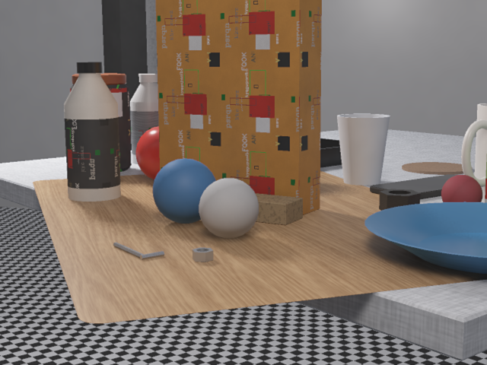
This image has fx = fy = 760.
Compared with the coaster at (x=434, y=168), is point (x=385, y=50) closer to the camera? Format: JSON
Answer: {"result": false}
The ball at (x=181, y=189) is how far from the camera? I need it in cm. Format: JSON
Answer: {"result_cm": 75.2}
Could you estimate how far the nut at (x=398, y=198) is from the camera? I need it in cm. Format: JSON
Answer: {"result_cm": 82.3}
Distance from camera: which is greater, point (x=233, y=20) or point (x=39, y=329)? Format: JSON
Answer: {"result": "point (x=39, y=329)"}
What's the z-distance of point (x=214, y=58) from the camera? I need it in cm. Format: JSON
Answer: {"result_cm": 84.1}
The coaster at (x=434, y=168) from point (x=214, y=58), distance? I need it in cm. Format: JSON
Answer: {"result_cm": 43.6}
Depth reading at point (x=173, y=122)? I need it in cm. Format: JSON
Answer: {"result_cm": 88.5}
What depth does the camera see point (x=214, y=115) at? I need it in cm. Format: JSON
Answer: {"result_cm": 85.3}
